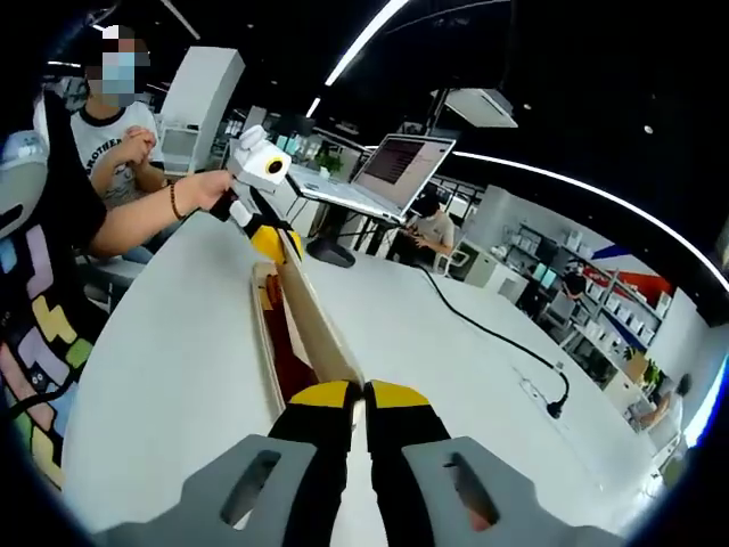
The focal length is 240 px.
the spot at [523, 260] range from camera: 12 ft
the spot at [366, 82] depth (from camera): 10 ft
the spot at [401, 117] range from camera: 12 ft
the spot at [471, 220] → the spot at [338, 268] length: 16 ft
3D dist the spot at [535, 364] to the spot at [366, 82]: 14 ft
